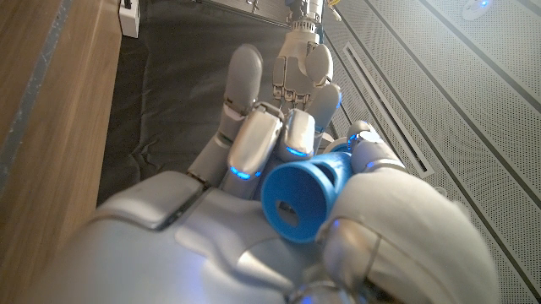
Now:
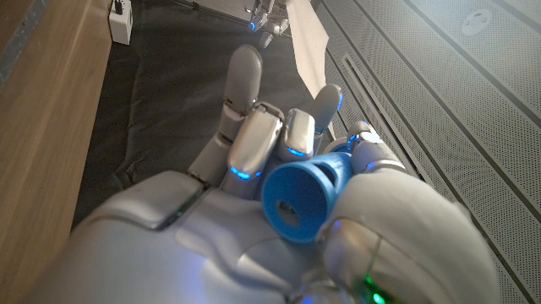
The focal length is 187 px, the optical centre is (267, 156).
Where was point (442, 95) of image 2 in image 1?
[442, 81]
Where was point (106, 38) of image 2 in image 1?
[117, 32]
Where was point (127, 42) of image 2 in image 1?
[136, 35]
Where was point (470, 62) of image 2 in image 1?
[470, 46]
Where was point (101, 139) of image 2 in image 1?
[118, 124]
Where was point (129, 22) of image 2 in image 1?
[137, 16]
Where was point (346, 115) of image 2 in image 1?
[347, 102]
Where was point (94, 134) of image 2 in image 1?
[111, 120]
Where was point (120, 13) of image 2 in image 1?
[129, 7]
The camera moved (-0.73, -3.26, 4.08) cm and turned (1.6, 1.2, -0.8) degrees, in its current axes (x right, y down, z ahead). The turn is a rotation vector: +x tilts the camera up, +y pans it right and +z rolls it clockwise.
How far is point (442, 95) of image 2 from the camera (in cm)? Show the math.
In image 1: (442, 81)
Lens distortion: small, but non-square pixels can throw off triangulation
Depth: about 94.2 cm
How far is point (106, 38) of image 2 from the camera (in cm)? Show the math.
In image 1: (117, 32)
Lens distortion: small, but non-square pixels can throw off triangulation
Depth: about 55.9 cm
